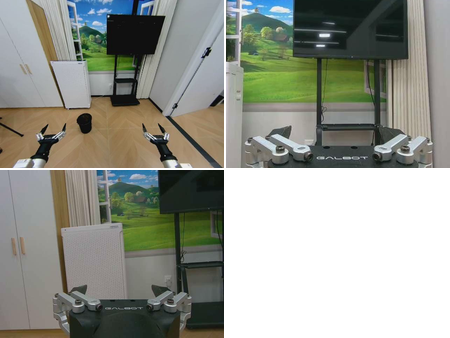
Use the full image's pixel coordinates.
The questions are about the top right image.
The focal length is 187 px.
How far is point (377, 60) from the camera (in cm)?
165.3
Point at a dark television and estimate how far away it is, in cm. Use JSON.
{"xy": [350, 24], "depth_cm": 152.3}
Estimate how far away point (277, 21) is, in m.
1.752
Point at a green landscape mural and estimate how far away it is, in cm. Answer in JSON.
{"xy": [272, 66], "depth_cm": 173.2}
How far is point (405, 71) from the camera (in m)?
1.640
